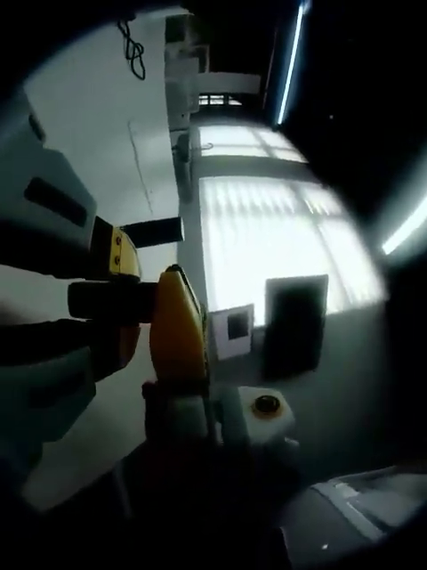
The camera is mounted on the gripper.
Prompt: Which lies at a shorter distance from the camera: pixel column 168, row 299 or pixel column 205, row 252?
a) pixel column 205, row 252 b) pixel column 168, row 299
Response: b)

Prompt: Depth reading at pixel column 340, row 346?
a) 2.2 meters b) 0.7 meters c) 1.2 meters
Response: c)

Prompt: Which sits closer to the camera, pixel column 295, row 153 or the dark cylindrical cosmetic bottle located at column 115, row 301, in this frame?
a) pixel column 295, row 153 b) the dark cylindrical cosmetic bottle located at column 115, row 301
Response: b)

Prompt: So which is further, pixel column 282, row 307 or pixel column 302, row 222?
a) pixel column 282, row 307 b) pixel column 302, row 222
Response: b)

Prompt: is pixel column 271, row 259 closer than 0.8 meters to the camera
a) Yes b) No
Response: b)

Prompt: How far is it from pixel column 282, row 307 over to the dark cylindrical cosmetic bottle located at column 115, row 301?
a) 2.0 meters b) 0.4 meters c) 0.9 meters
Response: c)

